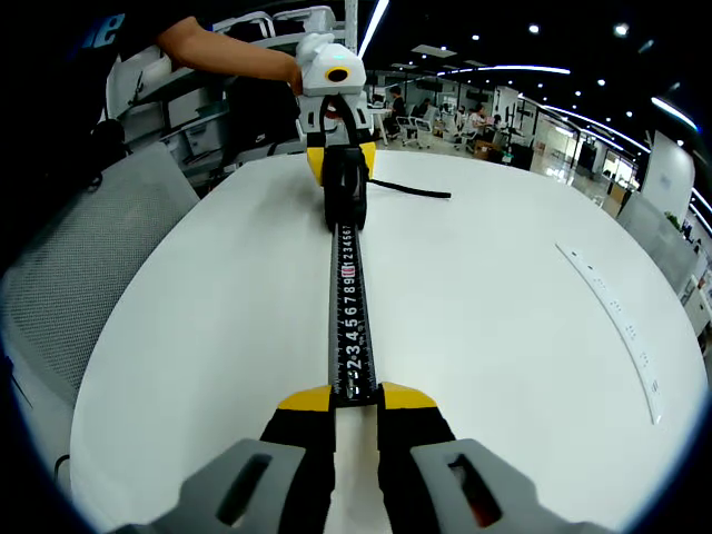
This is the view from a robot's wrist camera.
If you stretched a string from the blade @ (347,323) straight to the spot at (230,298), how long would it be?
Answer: roughly 10.8 centimeters
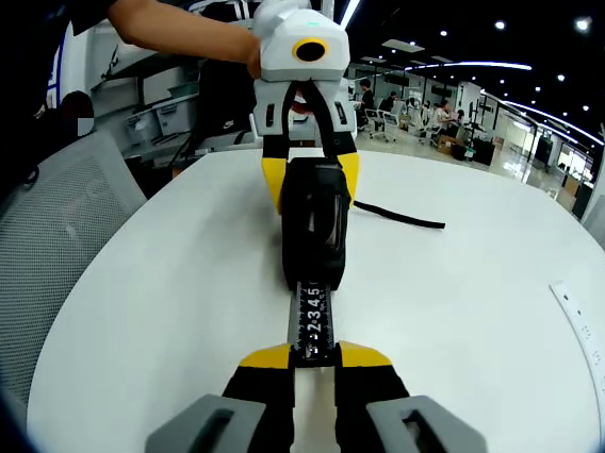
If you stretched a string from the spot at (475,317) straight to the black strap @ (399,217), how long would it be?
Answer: roughly 14.7 centimeters
